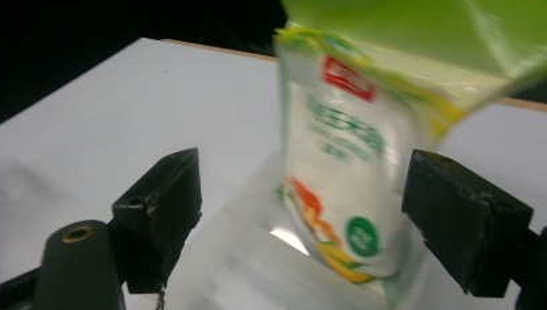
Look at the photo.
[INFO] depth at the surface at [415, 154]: 93mm
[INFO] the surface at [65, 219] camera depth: 336mm
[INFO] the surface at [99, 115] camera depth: 479mm
